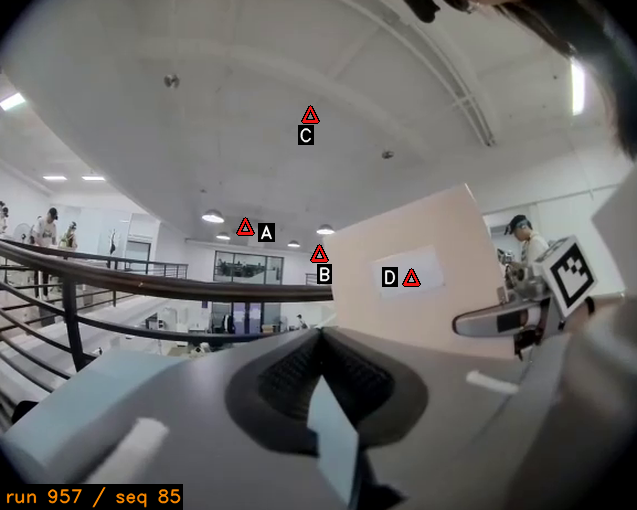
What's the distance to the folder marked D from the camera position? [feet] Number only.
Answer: 0.7
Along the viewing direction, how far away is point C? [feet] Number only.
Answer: 7.4
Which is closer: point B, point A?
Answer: point A
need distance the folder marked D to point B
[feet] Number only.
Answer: 22.9
